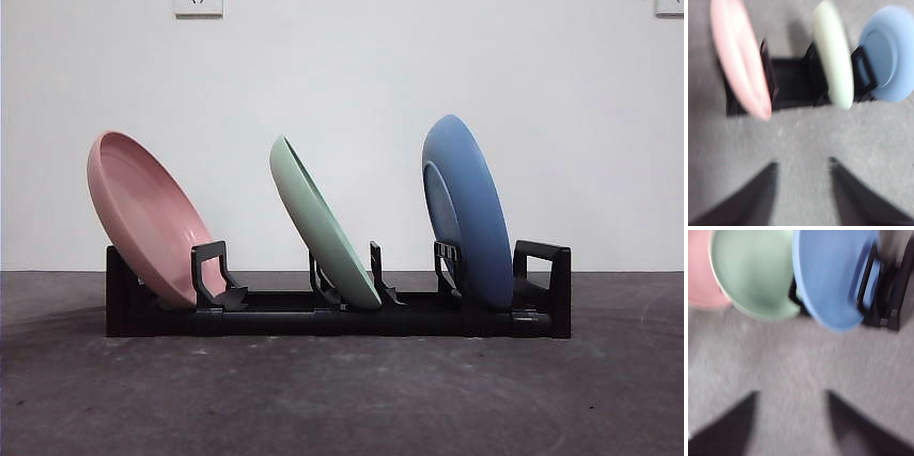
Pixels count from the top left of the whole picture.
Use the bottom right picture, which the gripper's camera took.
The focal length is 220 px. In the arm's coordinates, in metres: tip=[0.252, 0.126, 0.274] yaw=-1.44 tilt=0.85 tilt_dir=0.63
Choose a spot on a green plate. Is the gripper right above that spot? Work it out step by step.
Green plate: pixel (752, 273)
Going straight down, the gripper lands at: (869, 415)
Offset right in the image ~ -0.150 m
Offset up in the image ~ 0.233 m
Image right, in the arm's axes = (cos(yaw), sin(yaw)) = (cos(-1.44), sin(-1.44)) = (0.130, -0.991)
Image up, in the arm's axes = (-sin(yaw), cos(yaw)) = (0.991, 0.130)
Move = offset right * image right + offset up * image up = -0.150 * (0.130, -0.991) + 0.233 * (0.991, 0.130) = (0.211, 0.179) m
Goal = tip + move = (0.252, 0.126) + (0.211, 0.179) = (0.463, 0.305) m
Length of the move = sqrt(0.211**2 + 0.179**2) = 0.277 m
Lined up (within 0.02 m)? 0.277 >= 0.02, so no
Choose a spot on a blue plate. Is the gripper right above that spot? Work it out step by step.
Blue plate: pixel (832, 276)
Going straight down, the gripper lands at: (869, 415)
Offset right in the image ~ -0.011 m
Offset up in the image ~ 0.184 m
Image right, in the arm's axes = (cos(yaw), sin(yaw)) = (cos(-1.44), sin(-1.44)) = (0.130, -0.991)
Image up, in the arm's axes = (-sin(yaw), cos(yaw)) = (0.991, 0.130)
Move = offset right * image right + offset up * image up = -0.011 * (0.130, -0.991) + 0.184 * (0.991, 0.130) = (0.181, 0.035) m
Goal = tip + move = (0.252, 0.126) + (0.181, 0.035) = (0.433, 0.161) m
Length of the move = sqrt(0.181**2 + 0.035**2) = 0.184 m
Lined up (within 0.02 m)? 0.184 >= 0.02, so no
